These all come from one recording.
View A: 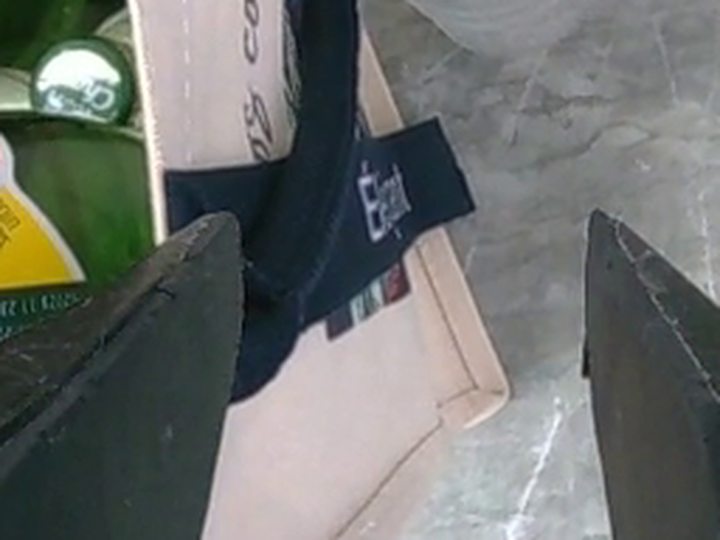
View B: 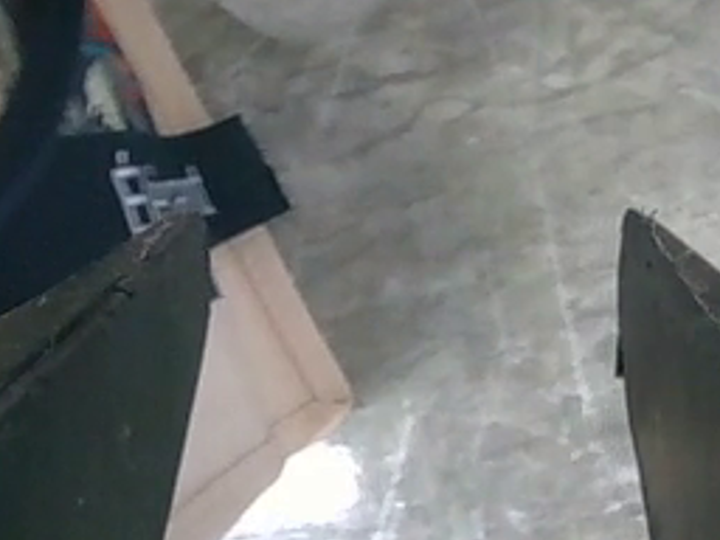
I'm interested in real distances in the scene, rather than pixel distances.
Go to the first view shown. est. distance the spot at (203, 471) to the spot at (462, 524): 30.9 cm
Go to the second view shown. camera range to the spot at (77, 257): 23.1 cm
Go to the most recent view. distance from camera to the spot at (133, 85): 33.5 cm
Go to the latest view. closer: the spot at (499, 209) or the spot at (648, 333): the spot at (648, 333)
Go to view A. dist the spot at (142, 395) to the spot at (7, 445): 2.7 cm
